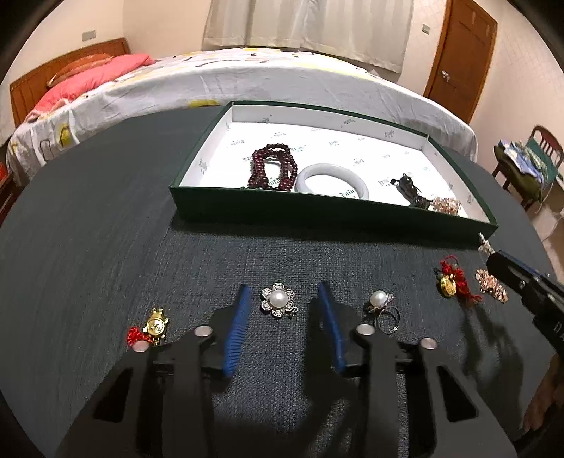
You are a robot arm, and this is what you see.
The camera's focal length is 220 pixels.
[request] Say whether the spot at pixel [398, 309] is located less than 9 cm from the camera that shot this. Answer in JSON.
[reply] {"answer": false}
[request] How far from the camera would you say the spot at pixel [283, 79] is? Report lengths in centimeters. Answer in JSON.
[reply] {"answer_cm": 39.5}
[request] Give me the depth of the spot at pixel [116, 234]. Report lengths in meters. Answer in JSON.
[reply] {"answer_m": 0.145}
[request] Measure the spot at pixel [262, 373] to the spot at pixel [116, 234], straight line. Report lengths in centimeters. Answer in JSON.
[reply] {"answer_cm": 15.9}
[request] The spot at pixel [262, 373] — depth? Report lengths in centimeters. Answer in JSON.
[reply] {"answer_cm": 9.9}
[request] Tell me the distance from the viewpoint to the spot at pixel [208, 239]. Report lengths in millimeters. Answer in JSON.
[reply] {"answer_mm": 151}
